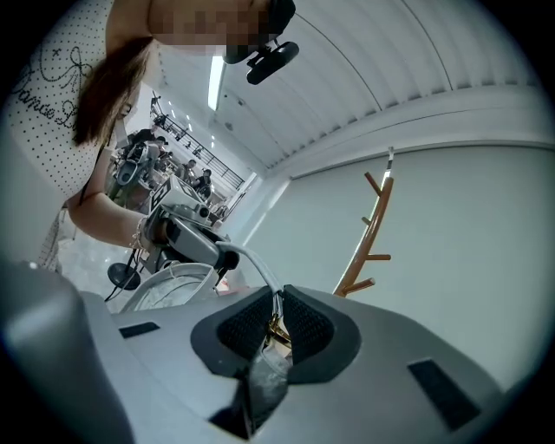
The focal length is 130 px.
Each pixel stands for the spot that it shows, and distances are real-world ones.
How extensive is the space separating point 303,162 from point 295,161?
0.208m

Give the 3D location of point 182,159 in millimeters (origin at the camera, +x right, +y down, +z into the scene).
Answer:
(-4755, -3108, 5265)

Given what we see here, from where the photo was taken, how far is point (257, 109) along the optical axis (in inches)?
66.22

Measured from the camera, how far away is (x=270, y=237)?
5.421ft

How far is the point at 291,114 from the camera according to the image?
4.972ft

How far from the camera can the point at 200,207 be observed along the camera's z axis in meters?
0.211

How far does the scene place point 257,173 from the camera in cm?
301.5

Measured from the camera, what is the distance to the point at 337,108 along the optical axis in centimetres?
112.6

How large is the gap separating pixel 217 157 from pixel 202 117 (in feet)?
12.841

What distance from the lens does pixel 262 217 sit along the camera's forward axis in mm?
2202

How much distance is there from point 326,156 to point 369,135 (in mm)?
603

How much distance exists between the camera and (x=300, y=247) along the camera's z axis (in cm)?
114.1

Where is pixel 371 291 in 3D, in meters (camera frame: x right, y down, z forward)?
(0.462, 0.348, 0.536)

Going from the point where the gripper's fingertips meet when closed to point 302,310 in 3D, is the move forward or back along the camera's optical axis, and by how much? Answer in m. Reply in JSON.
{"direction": "back", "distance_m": 0.026}

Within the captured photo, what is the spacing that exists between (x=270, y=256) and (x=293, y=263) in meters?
0.386

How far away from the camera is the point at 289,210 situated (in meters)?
1.712

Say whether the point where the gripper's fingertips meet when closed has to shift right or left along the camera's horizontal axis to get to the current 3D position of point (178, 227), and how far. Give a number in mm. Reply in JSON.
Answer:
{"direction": "left", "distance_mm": 119}

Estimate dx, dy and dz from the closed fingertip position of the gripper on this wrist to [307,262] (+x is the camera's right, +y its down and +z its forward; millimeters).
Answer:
(223, 256, 875)

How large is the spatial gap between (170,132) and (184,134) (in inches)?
32.42

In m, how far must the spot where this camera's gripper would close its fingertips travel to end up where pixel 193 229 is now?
0.114

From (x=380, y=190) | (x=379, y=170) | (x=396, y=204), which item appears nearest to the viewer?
(x=380, y=190)

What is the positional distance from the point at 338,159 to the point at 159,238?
1711mm

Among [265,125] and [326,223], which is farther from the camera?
[265,125]

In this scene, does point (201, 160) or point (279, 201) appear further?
point (201, 160)

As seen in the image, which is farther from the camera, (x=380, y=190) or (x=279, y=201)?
(x=279, y=201)

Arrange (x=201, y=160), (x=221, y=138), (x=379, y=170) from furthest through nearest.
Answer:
(x=201, y=160), (x=221, y=138), (x=379, y=170)

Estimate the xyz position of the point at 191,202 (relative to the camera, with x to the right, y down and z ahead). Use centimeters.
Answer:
(-14.9, -3.4, 19.8)
